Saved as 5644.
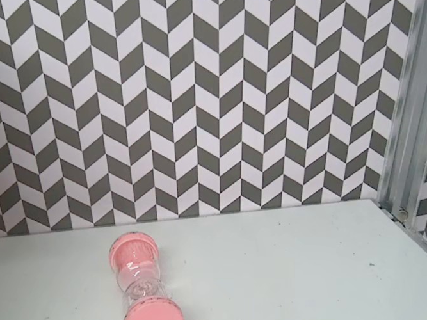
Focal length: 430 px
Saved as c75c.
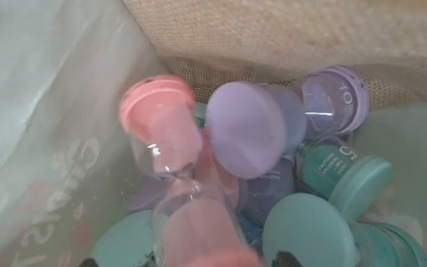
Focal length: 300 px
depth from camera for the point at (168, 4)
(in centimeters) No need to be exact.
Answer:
11 centimeters
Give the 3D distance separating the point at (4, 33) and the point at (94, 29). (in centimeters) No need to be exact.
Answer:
4 centimeters
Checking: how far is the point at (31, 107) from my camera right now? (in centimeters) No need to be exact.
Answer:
9 centimeters
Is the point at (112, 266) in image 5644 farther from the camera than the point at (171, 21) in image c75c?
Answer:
yes
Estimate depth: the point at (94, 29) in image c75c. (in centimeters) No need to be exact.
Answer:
11 centimeters
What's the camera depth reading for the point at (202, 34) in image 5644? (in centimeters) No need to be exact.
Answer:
43 centimeters
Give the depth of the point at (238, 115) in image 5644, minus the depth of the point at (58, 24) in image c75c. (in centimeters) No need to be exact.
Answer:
38 centimeters
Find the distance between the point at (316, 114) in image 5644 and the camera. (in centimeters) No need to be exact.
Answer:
49 centimeters
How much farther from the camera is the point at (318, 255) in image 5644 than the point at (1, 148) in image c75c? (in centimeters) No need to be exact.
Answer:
34 centimeters
